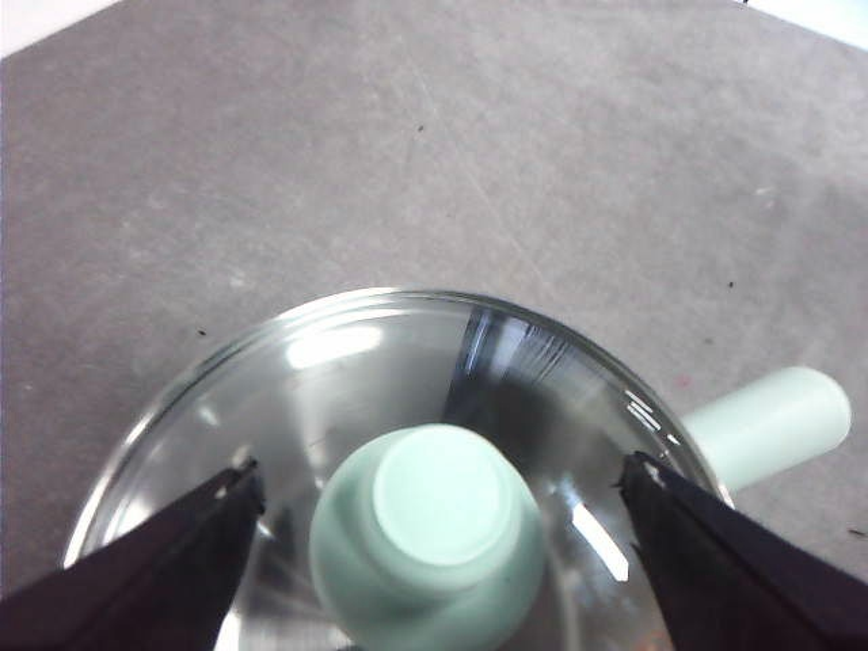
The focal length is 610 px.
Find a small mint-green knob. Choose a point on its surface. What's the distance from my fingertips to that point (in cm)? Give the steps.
Where the fingertips would meet: pixel (449, 474), depth ≈ 12.3 cm
Small mint-green knob: pixel (433, 530), depth ≈ 11.0 cm
Ahead = object depth − fingertip depth = 11.0 − 12.3 = -1.3 cm
Right of the fingertips ≈ -0.3 cm
Down from the fingertips ≈ 0.7 cm
Distance = √(ahead² + right² + down²) = √((-1.3)² + (-0.3)² + 0.7²) = 1.5 cm
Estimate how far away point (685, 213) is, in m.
0.436
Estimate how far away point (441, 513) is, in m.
0.112
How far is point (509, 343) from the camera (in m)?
0.183
